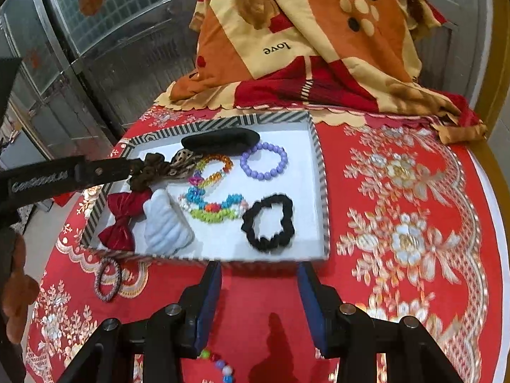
Could you tell me the width of the black scrunchie at (280, 239), in centimetres? Roughly is fine. Leave out the unit.

5

How distant is the black scrunchie at (280, 239) from the white fluffy scrunchie at (168, 232), in centimetres? Roughly is fine. Leave out the unit.

12

